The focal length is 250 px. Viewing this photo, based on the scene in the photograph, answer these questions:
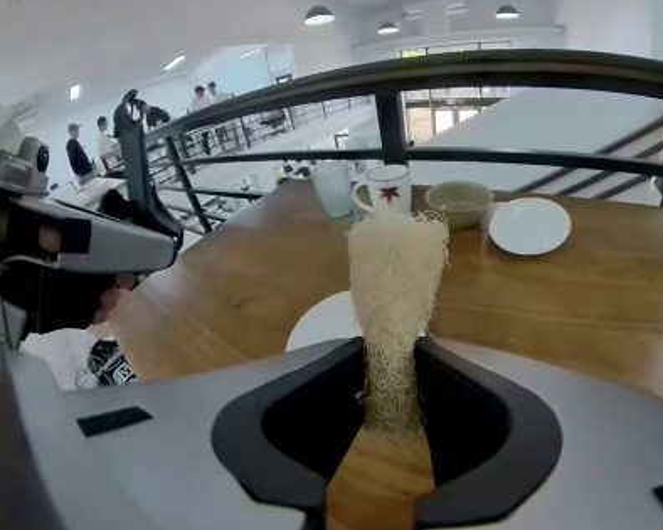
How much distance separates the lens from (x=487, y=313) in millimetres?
259

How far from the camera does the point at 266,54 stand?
11.360 feet

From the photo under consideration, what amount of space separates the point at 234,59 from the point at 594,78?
490.4 centimetres

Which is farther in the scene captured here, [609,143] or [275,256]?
[609,143]

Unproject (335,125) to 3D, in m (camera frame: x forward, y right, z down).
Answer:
(4.597, -0.018, -2.714)

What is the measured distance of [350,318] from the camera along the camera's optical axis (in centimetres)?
31.4

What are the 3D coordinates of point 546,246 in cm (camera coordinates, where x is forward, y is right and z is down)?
(27.8, 29.6, -1.4)

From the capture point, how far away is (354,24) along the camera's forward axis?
11.590 feet

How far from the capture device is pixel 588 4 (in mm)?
1097

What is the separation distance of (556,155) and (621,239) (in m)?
0.253

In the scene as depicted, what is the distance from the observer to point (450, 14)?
9.336 ft

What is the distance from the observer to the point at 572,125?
1.034 meters

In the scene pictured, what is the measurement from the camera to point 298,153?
2.621ft

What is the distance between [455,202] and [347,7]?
512.8 cm

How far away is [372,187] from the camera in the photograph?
40.8 cm

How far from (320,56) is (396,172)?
4.868 metres

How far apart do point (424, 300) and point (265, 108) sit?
2.838ft

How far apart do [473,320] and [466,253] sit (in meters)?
0.120

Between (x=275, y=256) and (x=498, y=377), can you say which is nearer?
(x=498, y=377)

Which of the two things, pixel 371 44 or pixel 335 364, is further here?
pixel 371 44

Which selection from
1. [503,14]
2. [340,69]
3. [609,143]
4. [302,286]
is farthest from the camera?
[503,14]

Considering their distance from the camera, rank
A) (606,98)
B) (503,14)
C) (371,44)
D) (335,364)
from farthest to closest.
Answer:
(371,44) → (503,14) → (606,98) → (335,364)

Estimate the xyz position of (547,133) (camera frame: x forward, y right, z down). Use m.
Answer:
(1.156, 1.422, -0.847)
